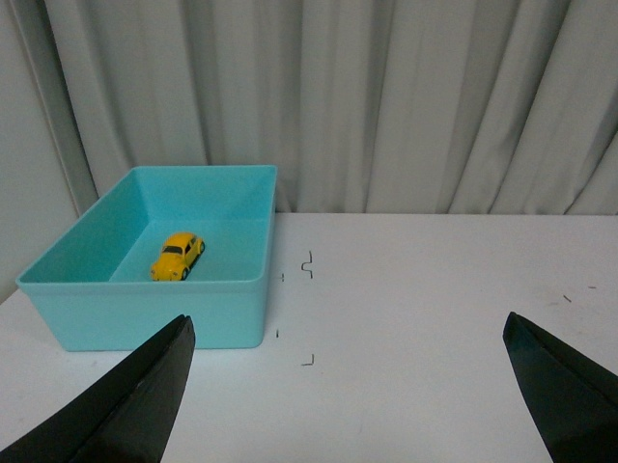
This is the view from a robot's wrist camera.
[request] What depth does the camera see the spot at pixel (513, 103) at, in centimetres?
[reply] I'd say 56.9 cm.
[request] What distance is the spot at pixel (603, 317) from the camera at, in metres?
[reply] Roughly 0.484 m from the viewpoint.
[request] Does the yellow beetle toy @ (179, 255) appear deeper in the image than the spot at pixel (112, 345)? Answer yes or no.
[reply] yes
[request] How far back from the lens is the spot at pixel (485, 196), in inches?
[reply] 25.8 in, roughly.
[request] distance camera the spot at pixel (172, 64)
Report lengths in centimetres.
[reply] Somewhere near 52.9 cm.
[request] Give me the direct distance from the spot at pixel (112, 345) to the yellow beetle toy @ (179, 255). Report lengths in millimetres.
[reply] Around 134 mm.
